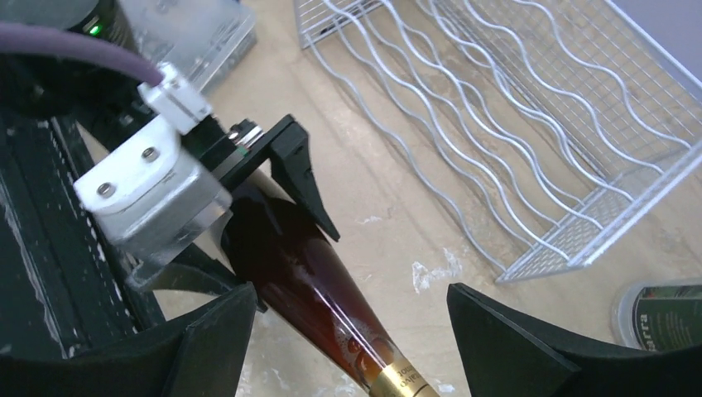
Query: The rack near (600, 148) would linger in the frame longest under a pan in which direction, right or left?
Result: right
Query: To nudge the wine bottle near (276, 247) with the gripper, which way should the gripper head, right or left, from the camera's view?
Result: left
